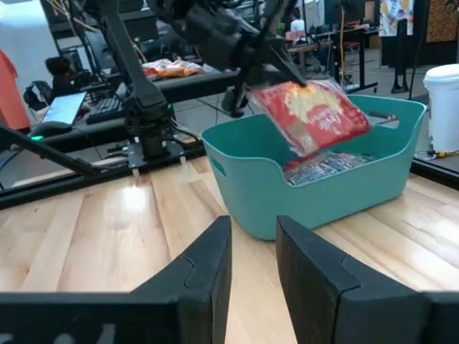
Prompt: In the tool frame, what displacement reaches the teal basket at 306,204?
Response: right by 79 mm, down by 102 mm and forward by 221 mm

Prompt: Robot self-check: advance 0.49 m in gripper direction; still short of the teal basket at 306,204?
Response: no

